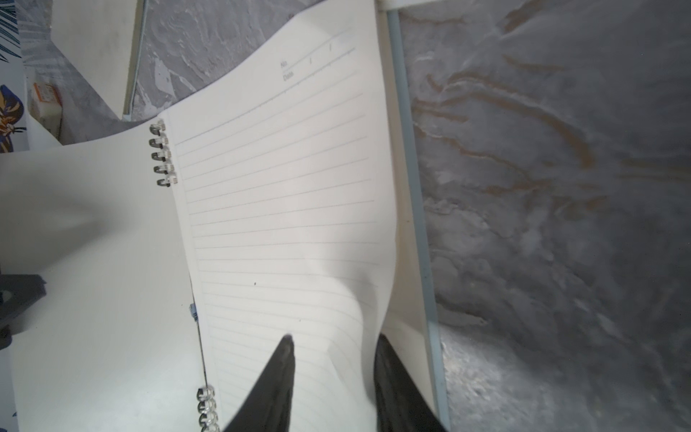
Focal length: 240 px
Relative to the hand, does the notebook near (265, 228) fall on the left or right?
left
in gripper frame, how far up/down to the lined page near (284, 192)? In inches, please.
up: 1.5 inches
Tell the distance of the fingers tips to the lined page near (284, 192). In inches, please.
3.0 inches
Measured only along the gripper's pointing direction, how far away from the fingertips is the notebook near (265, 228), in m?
0.061 metres
